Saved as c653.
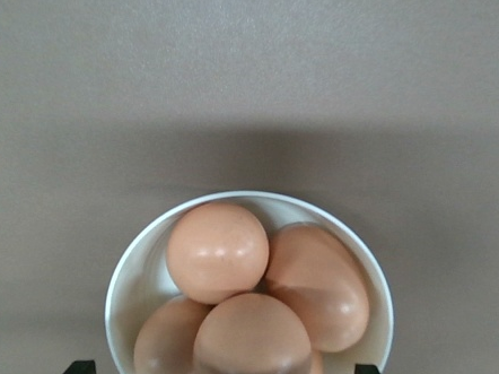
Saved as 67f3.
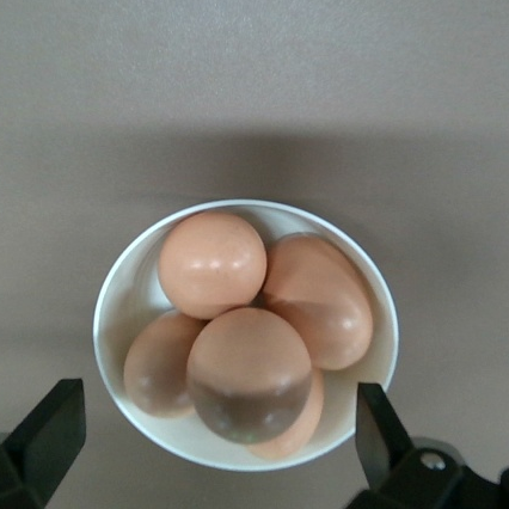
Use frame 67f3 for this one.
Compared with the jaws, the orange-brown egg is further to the left in the image.
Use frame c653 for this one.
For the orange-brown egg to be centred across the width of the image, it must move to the right.
